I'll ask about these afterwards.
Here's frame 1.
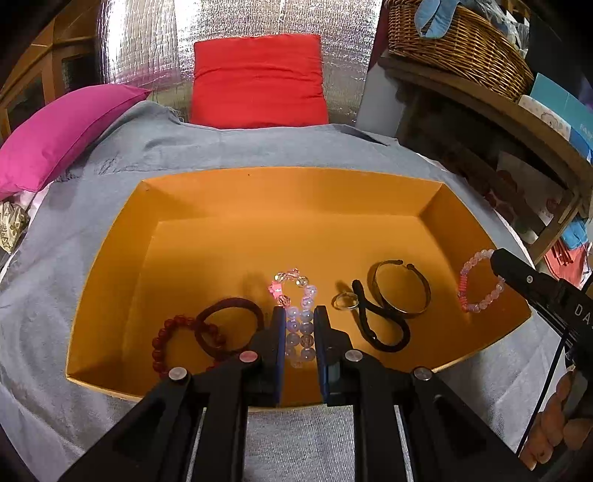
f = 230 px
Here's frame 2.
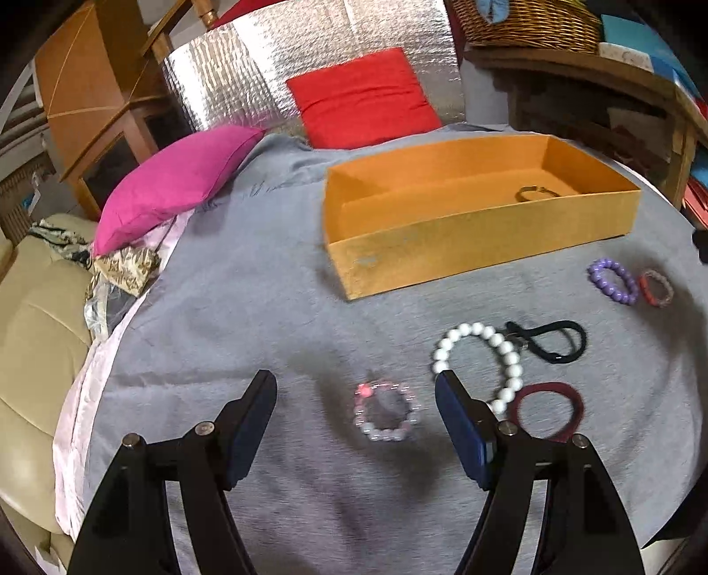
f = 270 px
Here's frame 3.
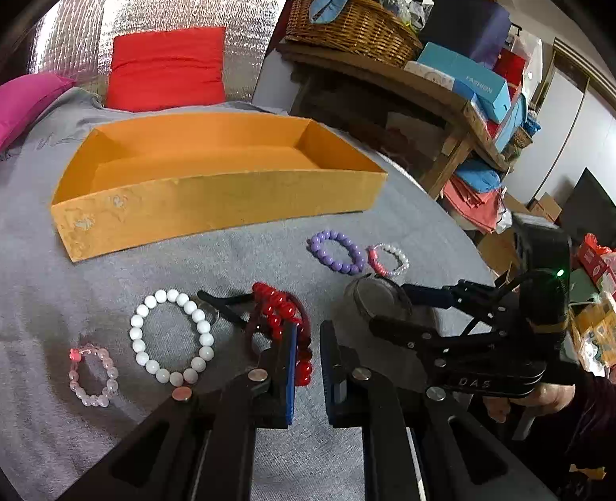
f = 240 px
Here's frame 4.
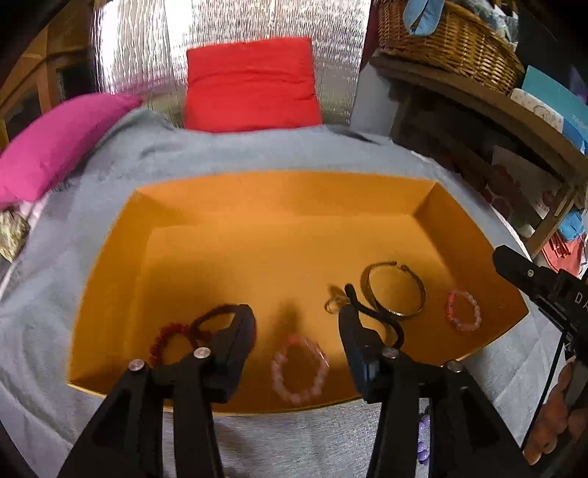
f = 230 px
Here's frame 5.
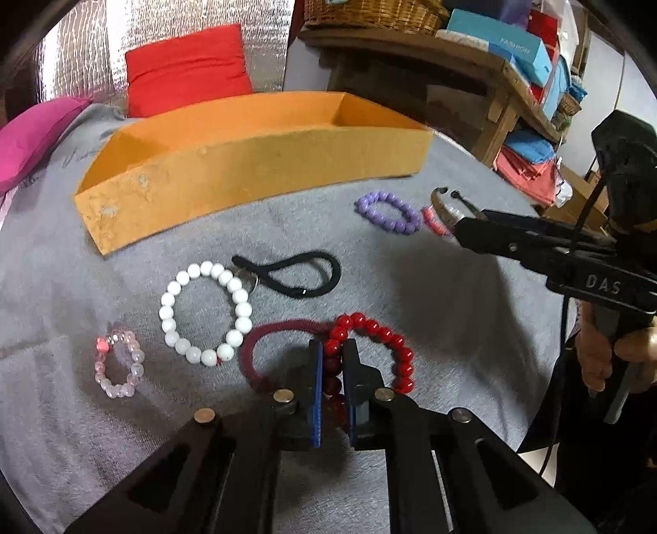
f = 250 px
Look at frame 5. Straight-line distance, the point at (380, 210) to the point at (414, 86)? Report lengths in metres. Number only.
0.868
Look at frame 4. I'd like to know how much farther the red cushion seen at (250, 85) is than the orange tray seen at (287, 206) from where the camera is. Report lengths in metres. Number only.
0.261
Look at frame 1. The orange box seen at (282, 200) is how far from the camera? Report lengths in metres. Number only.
0.240
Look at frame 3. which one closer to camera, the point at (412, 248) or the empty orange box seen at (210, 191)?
empty orange box seen at (210, 191)
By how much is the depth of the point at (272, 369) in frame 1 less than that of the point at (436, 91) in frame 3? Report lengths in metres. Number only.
0.335
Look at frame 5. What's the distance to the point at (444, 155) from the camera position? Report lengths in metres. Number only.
0.371
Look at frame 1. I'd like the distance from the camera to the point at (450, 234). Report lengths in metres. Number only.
0.238
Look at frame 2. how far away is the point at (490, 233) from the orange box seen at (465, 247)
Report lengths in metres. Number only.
0.025
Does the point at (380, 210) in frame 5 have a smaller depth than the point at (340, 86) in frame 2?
Yes
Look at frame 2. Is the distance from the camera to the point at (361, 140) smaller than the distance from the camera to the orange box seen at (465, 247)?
No
